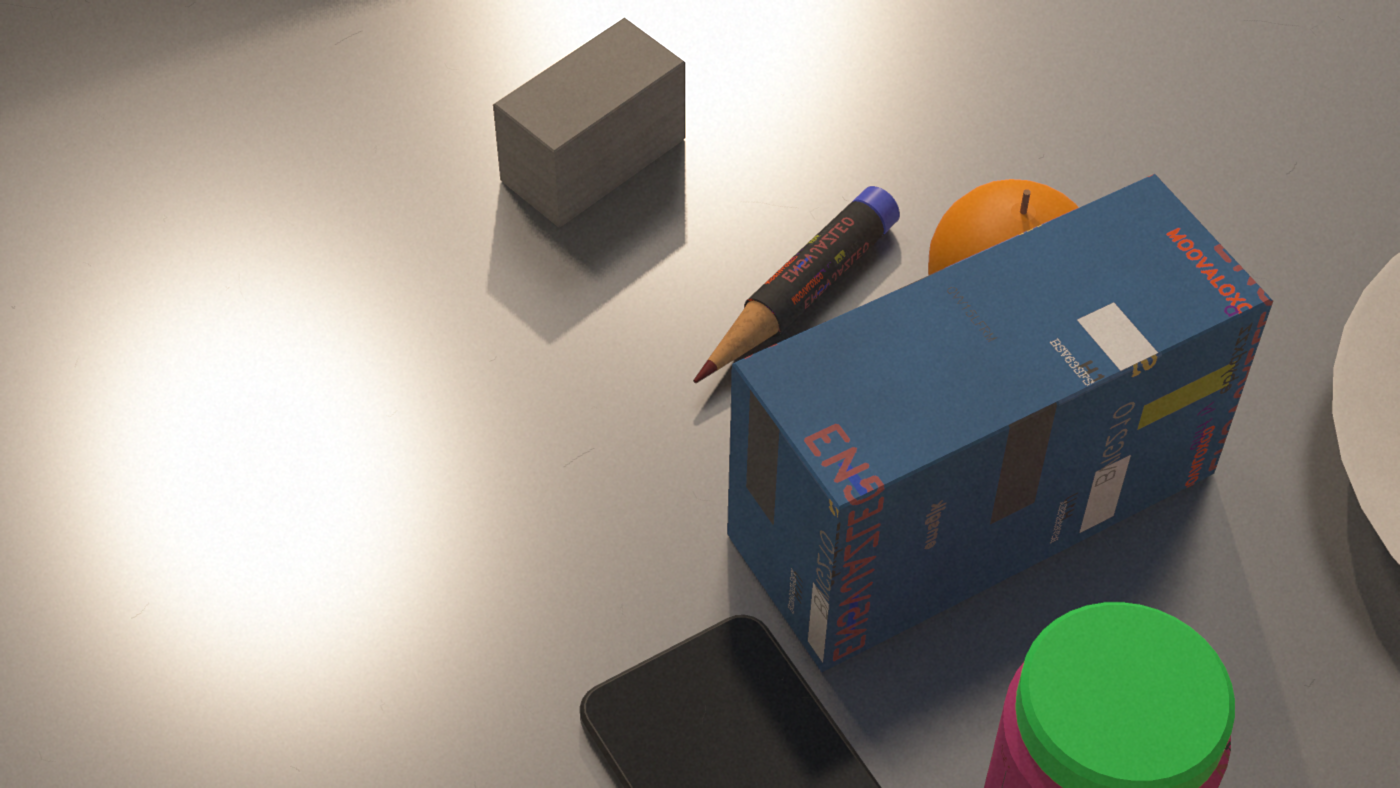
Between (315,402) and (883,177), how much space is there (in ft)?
0.763

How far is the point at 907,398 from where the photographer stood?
2.149ft

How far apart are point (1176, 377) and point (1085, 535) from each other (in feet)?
0.254

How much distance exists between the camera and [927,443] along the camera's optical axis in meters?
0.645

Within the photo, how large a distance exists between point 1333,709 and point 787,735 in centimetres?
17.7

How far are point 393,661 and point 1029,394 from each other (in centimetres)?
22.3

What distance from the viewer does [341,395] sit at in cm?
77.4

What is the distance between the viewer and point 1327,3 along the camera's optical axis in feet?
2.942

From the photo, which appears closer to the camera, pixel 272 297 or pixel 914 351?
pixel 914 351

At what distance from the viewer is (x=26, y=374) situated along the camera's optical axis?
0.779 m

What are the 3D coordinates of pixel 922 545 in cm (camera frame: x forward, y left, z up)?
(67.7, -6.9, -4.7)

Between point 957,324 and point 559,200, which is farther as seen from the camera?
point 559,200

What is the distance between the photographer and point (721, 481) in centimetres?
75.3

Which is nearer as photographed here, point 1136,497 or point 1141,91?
point 1136,497

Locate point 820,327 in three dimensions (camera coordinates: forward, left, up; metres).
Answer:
(0.671, -0.037, 0.020)

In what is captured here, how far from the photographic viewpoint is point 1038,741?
0.580m

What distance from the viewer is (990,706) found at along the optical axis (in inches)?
27.62

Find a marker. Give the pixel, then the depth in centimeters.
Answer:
(806, 275), 78.7 centimeters
